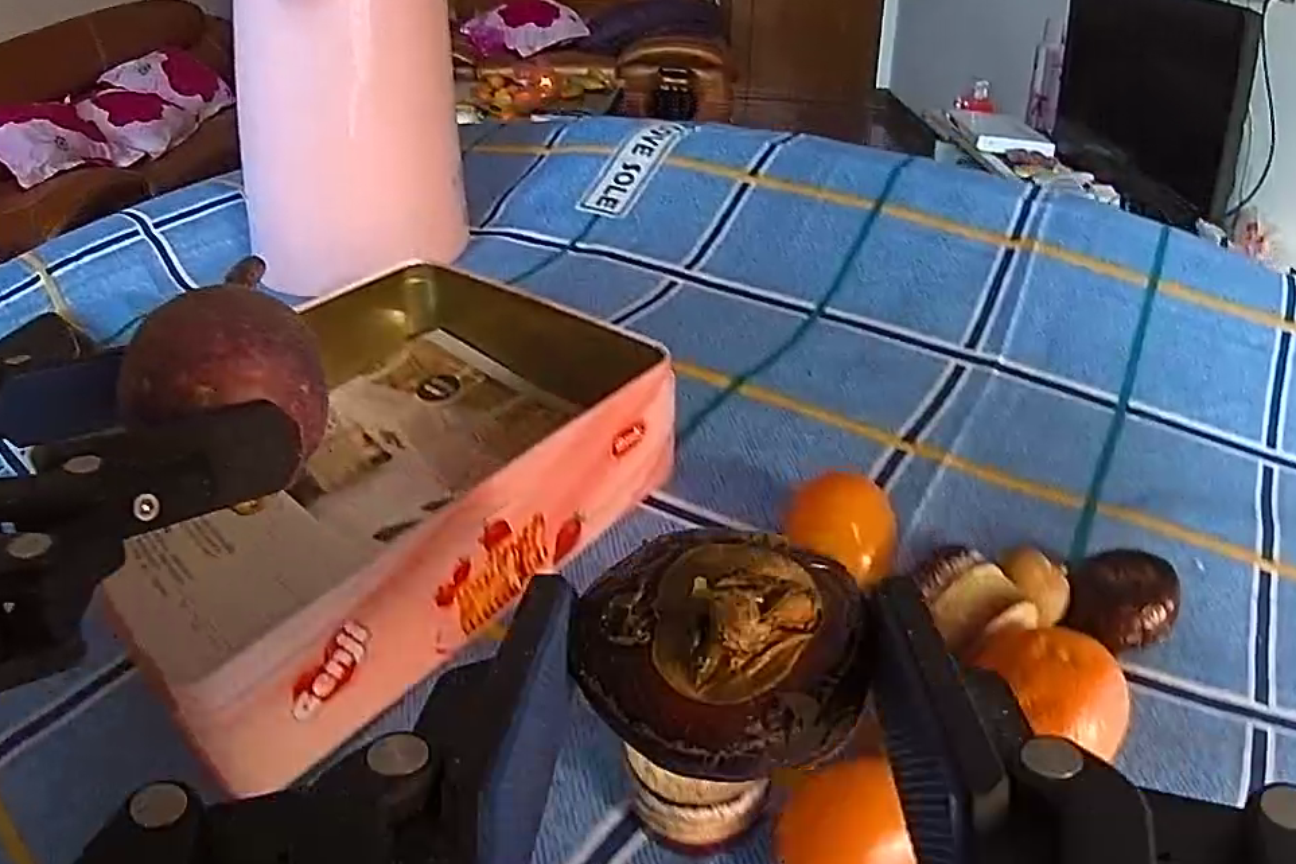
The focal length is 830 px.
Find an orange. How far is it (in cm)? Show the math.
Location: (837, 516)
Edges: (799, 488), (892, 552)
Apparent span = √((892 - 799)² + (552 - 488)²) = 113 px
Real span ≈ 3.5 cm
Depth = focal length · real span / apparent span = 830 · 3.5 / 113 = 25.7 cm
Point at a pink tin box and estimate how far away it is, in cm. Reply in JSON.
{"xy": [501, 424], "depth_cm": 32.3}
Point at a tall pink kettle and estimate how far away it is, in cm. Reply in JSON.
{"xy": [343, 42], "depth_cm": 36.6}
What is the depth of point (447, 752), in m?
0.077
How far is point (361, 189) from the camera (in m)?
0.408
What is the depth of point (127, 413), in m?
0.142
